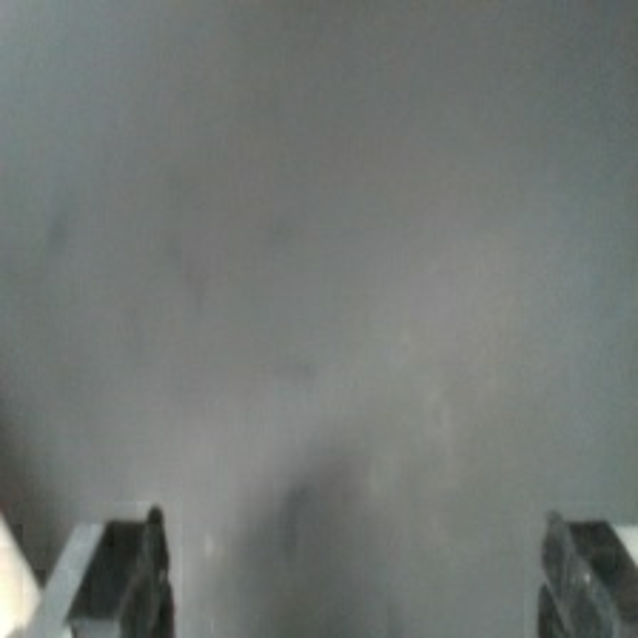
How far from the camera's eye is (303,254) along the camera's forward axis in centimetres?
15.6

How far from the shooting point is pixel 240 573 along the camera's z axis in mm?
188

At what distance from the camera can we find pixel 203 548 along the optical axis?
18.4 cm

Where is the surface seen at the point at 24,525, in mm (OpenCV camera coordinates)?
(-117, 46, 176)

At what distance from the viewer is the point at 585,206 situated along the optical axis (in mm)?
157

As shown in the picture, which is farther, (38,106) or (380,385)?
(380,385)

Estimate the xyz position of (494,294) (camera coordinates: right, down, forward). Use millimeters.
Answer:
(62, -4, 164)

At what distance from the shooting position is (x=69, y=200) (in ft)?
0.478

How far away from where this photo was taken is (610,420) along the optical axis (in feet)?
0.593

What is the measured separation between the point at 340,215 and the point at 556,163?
0.074 meters

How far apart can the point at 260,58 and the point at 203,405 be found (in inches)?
2.93

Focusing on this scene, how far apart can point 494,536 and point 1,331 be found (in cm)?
19.4

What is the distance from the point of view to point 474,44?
0.142 meters

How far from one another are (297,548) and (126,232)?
9.6 centimetres

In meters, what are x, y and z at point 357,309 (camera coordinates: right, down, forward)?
(0.012, -0.001, 0.162)

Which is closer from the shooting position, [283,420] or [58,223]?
[58,223]

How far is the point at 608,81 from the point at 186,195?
13.9cm

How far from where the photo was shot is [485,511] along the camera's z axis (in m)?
0.188

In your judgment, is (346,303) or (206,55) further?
(346,303)

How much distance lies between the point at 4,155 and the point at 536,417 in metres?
0.195

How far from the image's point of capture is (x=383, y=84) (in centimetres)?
14.3
